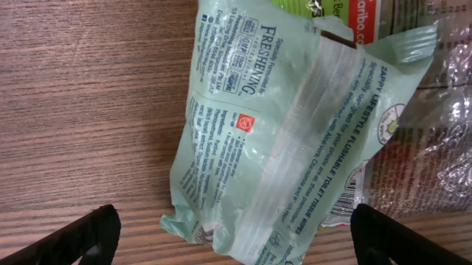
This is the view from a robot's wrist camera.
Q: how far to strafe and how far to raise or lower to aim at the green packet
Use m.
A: 0.019 metres to the right, 0.052 metres up
